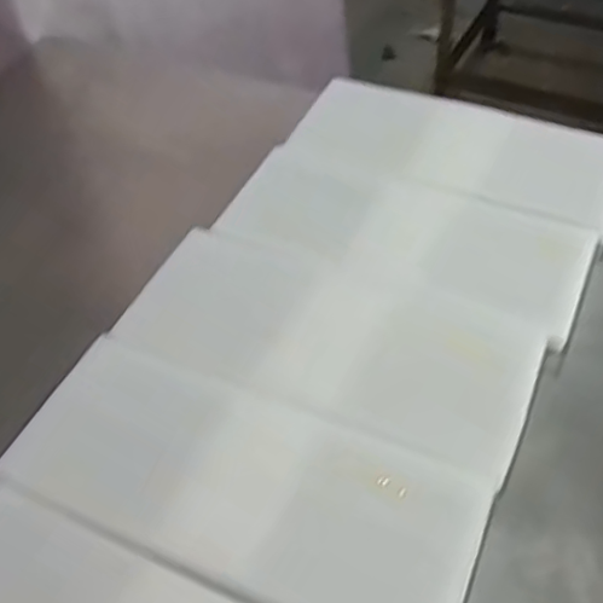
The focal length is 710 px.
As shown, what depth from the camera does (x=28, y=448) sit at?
1.994 ft

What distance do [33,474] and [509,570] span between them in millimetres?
389

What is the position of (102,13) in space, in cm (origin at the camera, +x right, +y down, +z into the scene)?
(-31.3, -45.4, 114.0)

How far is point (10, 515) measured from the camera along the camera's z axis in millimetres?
578

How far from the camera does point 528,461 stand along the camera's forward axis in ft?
1.959

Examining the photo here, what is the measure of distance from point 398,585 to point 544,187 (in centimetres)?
46.9

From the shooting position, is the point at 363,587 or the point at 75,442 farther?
the point at 75,442

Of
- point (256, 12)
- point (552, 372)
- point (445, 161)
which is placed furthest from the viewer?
point (256, 12)

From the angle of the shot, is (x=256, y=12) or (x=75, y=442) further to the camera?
(x=256, y=12)

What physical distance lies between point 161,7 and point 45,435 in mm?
852

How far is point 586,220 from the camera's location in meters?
0.762

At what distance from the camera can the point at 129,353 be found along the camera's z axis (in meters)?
0.646

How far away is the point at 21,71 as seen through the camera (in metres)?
1.002

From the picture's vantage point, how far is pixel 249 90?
1.342 m

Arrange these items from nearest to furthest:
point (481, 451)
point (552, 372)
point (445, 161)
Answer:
point (481, 451) → point (552, 372) → point (445, 161)

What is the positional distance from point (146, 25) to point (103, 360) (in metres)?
0.761

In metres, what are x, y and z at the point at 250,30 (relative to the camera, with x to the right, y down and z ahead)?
(-0.093, -0.506, 1.333)

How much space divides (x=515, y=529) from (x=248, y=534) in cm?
21.2

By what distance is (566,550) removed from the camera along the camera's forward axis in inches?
21.43

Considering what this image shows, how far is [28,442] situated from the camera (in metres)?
0.612

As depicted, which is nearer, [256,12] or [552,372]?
[552,372]

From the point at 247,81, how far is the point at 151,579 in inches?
40.49

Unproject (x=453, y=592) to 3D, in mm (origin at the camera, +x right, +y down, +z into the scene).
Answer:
(113, 216, 521)
